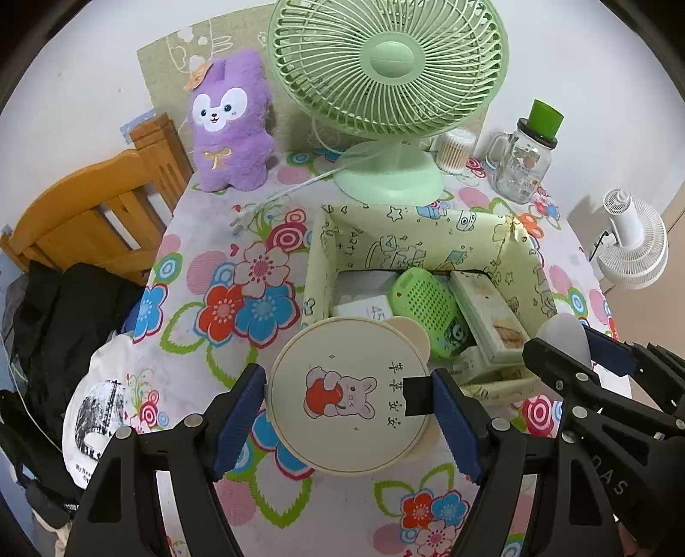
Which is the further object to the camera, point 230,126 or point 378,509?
point 230,126

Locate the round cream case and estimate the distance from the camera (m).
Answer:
[349, 396], 0.108 m

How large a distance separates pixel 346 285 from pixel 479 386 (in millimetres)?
168

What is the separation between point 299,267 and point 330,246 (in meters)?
0.090

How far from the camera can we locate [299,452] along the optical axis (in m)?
0.099

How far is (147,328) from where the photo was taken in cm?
25.7

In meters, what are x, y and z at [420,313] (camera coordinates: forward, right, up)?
(0.226, 0.067, -0.013)

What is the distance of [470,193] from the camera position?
371mm

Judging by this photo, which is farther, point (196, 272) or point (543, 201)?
point (543, 201)

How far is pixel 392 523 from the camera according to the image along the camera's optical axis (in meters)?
0.171

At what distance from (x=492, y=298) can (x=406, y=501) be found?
20.7 centimetres

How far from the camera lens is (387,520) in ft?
0.566

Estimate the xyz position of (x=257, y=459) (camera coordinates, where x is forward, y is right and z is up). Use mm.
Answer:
(200, -80, -147)

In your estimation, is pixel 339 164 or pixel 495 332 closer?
pixel 495 332

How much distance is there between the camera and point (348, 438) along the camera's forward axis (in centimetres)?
10.1

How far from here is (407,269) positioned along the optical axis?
26.6 cm

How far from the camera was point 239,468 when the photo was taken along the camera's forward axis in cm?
19.4

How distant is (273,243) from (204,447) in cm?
28.1
